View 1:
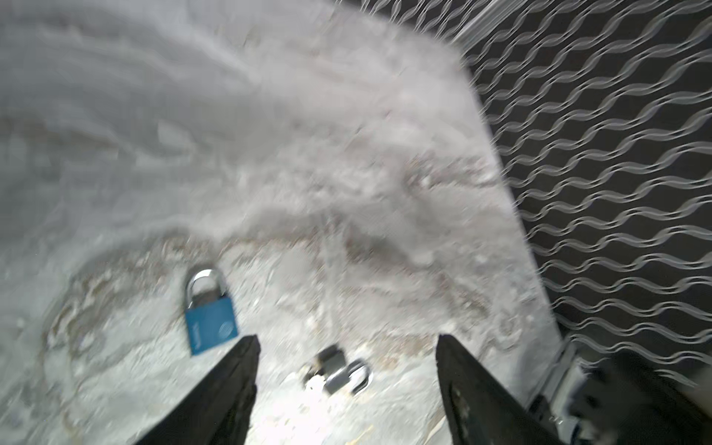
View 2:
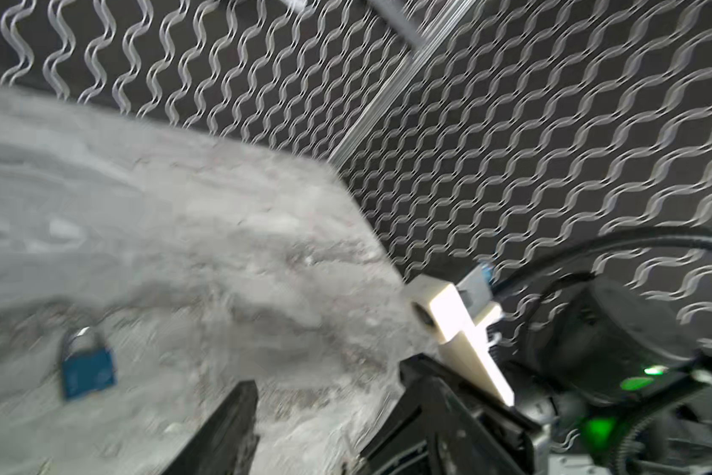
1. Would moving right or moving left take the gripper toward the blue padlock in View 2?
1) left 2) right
1
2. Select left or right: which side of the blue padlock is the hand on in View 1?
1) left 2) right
2
